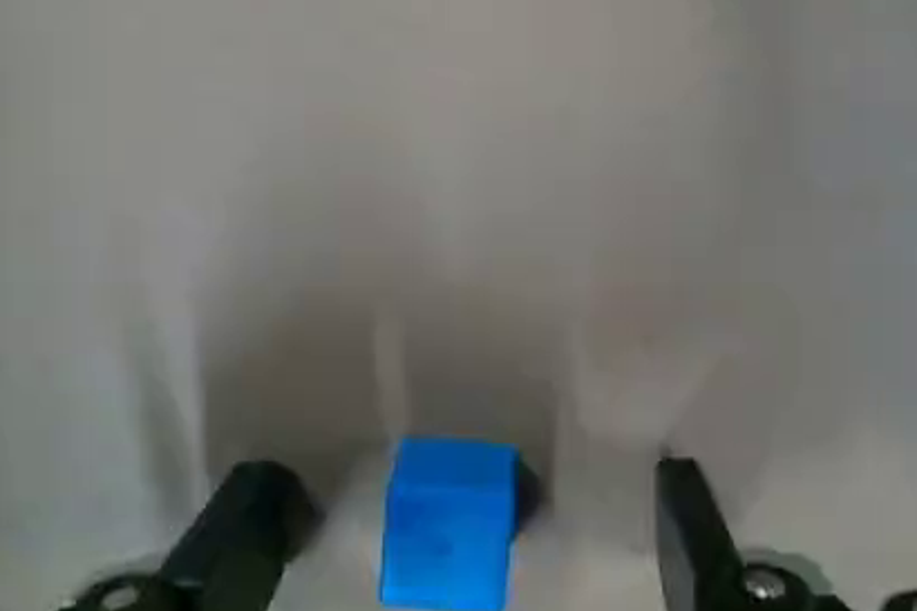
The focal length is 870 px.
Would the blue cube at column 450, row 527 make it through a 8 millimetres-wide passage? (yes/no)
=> no
